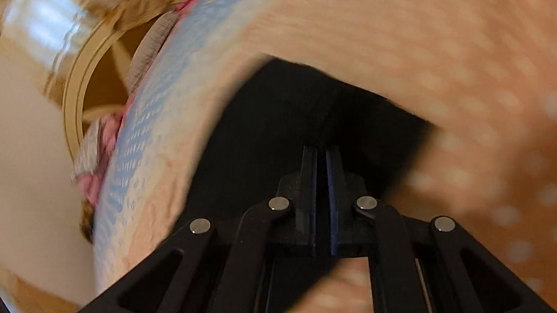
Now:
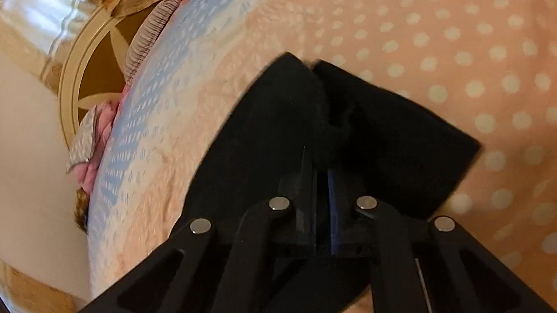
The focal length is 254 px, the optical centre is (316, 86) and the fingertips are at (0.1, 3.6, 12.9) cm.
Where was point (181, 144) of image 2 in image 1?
[184, 149]
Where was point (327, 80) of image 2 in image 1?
[314, 82]
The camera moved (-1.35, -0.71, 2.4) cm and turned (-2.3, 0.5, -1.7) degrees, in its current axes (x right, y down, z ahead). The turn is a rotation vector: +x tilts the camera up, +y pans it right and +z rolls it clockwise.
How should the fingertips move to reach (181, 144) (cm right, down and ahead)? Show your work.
Same point in image 1: (184, 149)
Lens distortion: too large to triangulate
Depth ≈ 31.0 cm
Right of the camera ≈ -18.7 cm
Down from the camera ≈ 8.1 cm
Offset = (right, down, depth) - fingertips = (-18.7, 8.1, 31.0) - (0.1, 3.6, 12.9) = (-18.8, 4.5, 18.1) cm
Between the fingers? no
